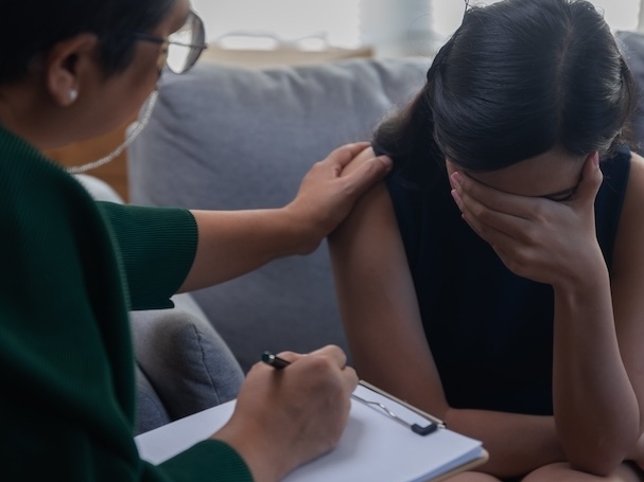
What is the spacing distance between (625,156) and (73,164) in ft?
4.76

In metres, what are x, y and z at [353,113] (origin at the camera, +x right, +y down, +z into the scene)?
(0.06, -0.23, 1.80)

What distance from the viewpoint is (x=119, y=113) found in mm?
785

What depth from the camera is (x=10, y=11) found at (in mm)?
679

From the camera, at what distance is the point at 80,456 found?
688mm

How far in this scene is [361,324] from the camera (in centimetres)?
131

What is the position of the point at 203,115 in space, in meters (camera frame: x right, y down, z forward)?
(-0.20, -0.22, 1.73)

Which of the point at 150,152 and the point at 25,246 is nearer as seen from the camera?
the point at 25,246

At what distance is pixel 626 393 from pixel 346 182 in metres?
0.43

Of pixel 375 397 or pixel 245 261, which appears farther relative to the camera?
pixel 245 261

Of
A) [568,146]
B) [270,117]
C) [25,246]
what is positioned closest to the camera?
[25,246]

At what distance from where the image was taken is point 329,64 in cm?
190

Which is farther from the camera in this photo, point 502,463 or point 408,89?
point 408,89

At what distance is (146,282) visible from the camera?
111 cm

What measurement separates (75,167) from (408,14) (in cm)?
88

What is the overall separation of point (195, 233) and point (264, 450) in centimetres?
37

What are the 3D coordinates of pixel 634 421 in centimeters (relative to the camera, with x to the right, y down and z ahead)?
(37, 21, 120)

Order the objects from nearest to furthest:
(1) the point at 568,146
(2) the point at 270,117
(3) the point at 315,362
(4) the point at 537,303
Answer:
(3) the point at 315,362 < (1) the point at 568,146 < (4) the point at 537,303 < (2) the point at 270,117

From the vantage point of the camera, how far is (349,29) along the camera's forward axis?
2490 mm

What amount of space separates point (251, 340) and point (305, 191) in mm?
453

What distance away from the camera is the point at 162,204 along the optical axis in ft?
5.76

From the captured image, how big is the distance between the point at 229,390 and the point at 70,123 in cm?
55

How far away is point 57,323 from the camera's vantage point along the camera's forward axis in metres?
0.68
